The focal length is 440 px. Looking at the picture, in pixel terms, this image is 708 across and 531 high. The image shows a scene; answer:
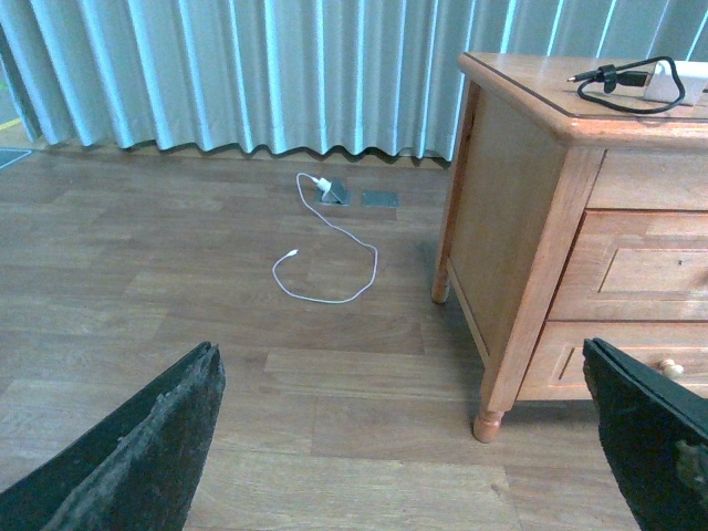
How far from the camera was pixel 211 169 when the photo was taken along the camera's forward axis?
1719mm

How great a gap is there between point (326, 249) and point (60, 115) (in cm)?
133.5

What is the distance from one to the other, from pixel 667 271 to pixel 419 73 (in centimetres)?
132.5

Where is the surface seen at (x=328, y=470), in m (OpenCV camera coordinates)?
(-0.038, 0.297, 0.658)

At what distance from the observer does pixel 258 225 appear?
4.356 feet

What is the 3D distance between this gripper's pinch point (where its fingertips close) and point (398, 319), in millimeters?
875

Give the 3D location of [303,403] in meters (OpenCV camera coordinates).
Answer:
(-0.087, 0.228, 0.767)

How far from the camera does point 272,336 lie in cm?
91.1

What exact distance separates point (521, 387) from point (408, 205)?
37.14 inches

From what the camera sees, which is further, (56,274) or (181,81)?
(181,81)

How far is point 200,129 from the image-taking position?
170.5 centimetres

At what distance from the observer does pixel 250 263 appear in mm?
1144

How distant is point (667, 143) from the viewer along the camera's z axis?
0.40 m

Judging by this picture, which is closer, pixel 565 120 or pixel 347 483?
pixel 565 120

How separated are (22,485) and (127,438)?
1.3cm

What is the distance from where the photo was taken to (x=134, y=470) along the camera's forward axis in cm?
6.6

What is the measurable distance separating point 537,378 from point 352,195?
1.05m

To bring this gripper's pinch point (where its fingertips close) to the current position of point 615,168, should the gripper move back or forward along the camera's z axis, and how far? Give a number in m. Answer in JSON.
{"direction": "forward", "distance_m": 0.326}

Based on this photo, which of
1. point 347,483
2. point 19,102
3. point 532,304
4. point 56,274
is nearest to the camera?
point 532,304

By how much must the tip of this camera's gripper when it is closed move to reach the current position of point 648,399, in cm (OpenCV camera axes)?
(4.2, 0.4, -2.4)

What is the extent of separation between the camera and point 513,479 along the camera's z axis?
65.0 centimetres

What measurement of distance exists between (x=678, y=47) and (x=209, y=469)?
1831 millimetres

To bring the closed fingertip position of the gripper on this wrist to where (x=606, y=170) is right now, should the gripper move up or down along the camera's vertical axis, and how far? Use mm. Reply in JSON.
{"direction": "up", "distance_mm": 118}

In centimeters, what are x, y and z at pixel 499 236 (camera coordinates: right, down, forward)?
(20.2, -5.0, 61.0)

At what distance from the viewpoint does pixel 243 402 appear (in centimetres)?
76.7

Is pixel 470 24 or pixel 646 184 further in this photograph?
pixel 470 24

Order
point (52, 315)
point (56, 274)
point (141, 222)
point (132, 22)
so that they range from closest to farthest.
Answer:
point (52, 315), point (56, 274), point (141, 222), point (132, 22)
